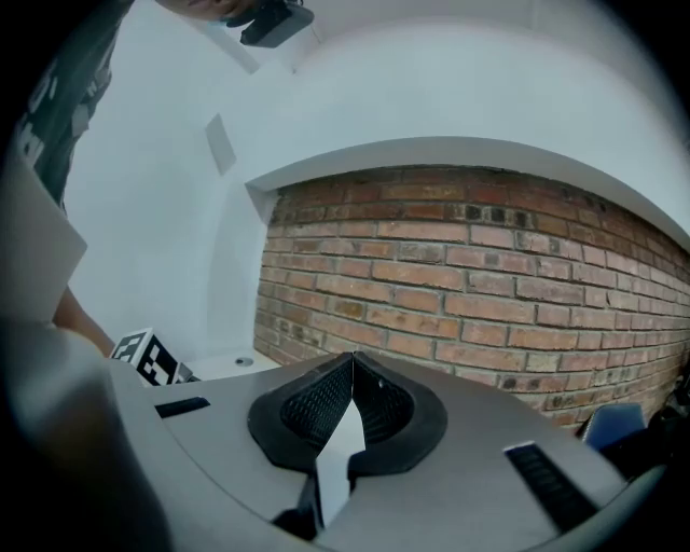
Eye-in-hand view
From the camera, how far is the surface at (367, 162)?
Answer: 15.3 inches
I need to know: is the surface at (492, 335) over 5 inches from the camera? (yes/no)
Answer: yes
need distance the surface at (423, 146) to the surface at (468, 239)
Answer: 9.6 inches
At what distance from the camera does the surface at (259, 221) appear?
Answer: 24.1 inches
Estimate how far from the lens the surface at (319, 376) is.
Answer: 2.9 inches
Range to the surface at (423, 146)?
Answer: 11.5 inches
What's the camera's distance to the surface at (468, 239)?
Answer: 13.4 inches
